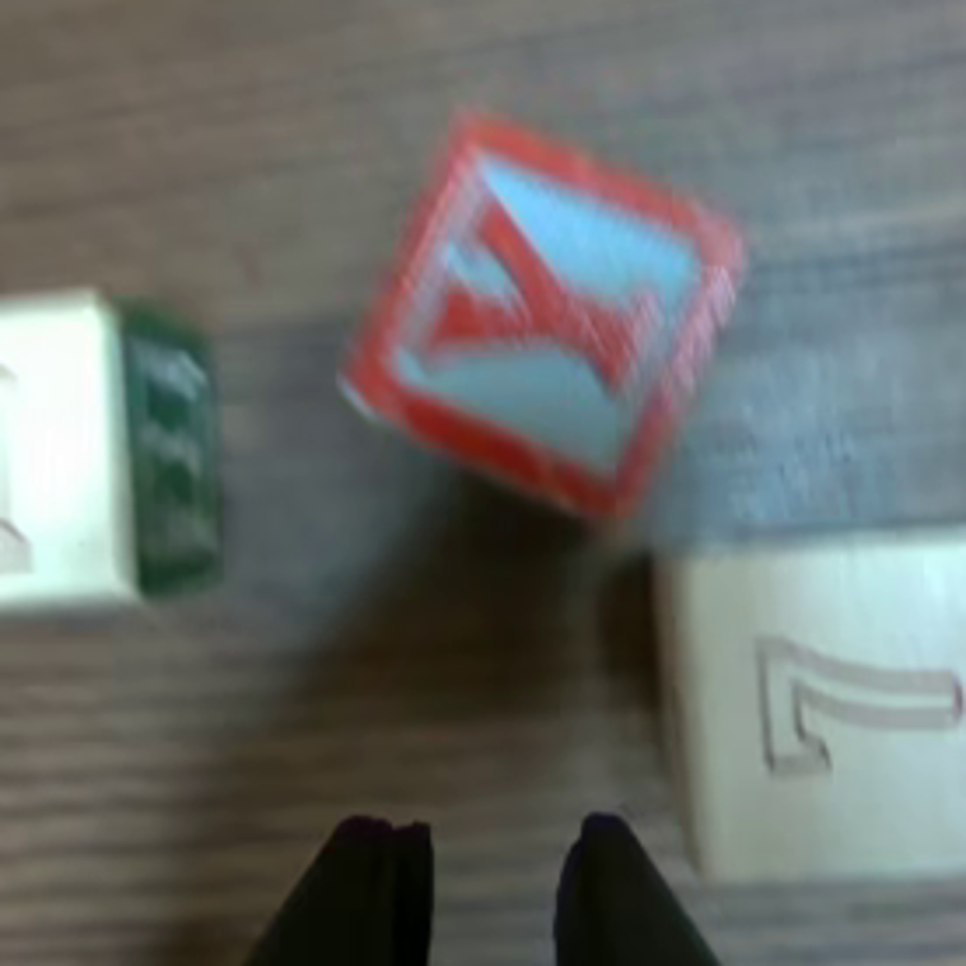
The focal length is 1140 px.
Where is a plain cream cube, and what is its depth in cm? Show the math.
Location: (841, 635)
Endpoints: (832, 540), (857, 875)
Apparent span = √((857 - 832)² + (875 - 540)²) = 336 px
True span ≈ 3.0 cm
Distance from the camera = focal length · true span / apparent span = 1140 · 3.0 / 336 = 10.2 cm
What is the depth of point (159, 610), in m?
0.14
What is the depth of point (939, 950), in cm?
12.9
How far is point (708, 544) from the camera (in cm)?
13.3
